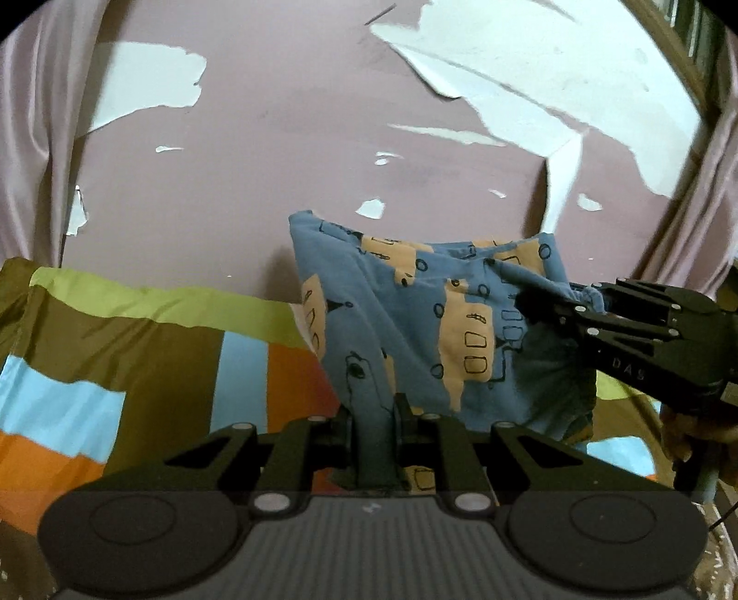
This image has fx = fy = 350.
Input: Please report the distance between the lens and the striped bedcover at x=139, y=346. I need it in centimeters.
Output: 23.0 centimeters
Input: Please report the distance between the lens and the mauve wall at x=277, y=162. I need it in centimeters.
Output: 28.9 centimeters
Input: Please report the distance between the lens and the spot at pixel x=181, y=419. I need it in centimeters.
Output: 20.9 centimeters
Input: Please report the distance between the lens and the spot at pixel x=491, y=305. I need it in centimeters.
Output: 21.1 centimeters
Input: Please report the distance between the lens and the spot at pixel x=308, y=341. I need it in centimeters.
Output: 30.9 centimeters
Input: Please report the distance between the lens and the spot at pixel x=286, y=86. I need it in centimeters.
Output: 24.5 centimeters
